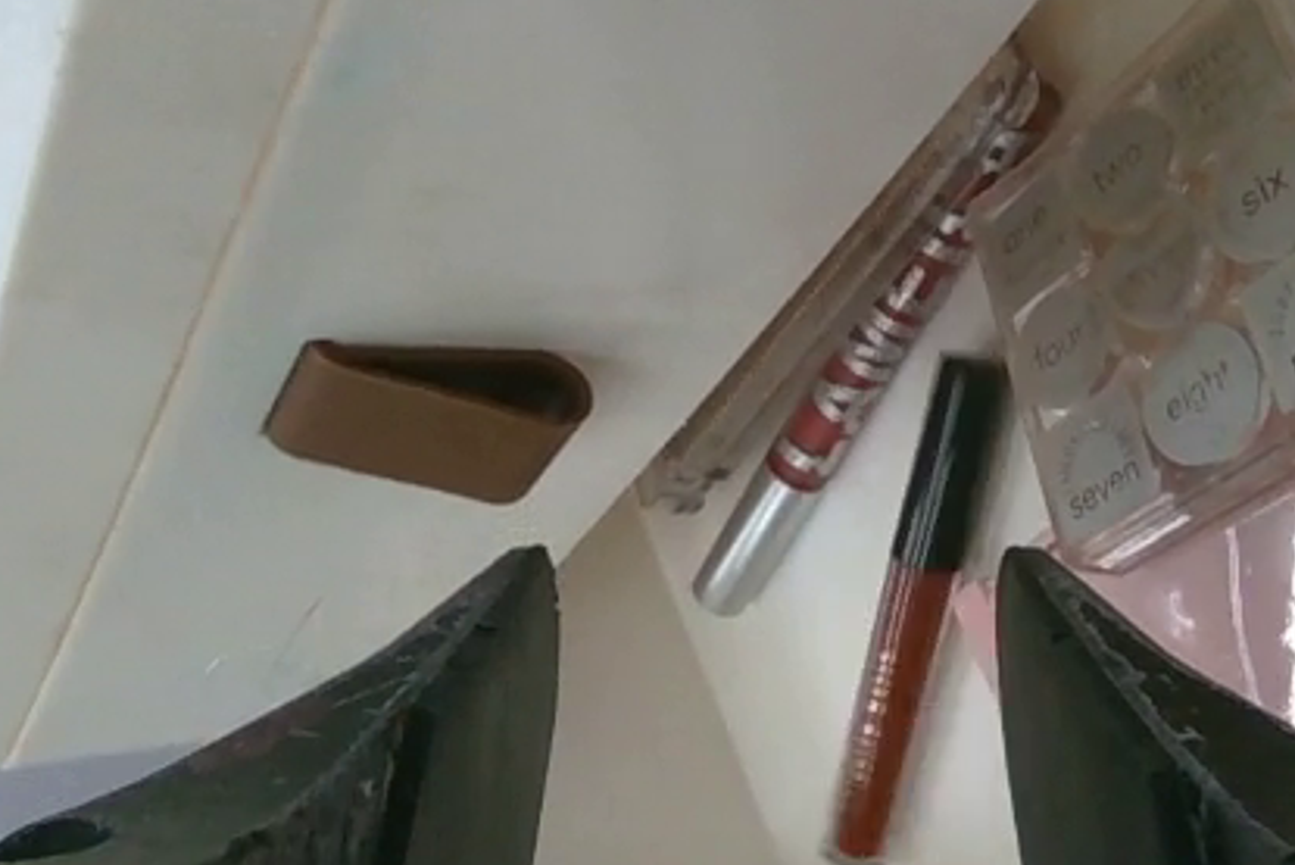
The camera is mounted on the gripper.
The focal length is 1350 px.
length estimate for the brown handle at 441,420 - 3 centimetres
